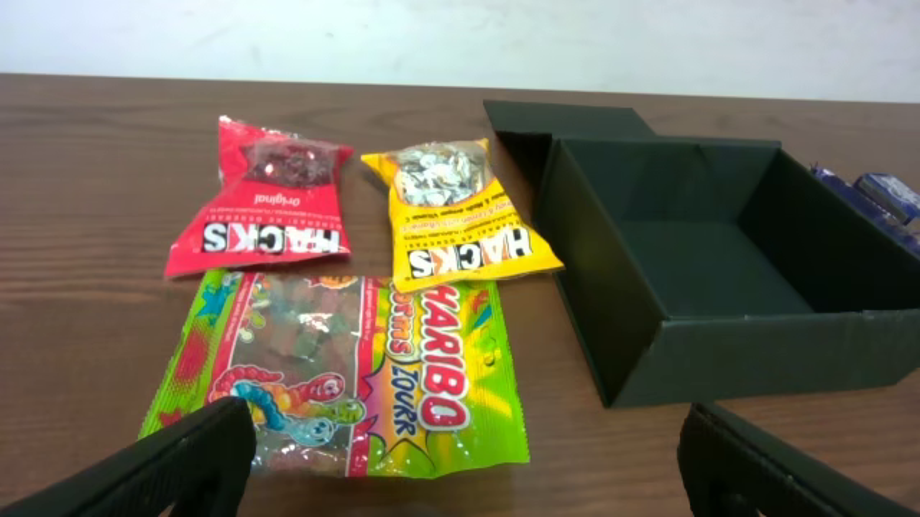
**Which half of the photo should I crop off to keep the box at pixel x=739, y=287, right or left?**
Left

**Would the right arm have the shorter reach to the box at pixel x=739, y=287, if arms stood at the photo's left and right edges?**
Yes

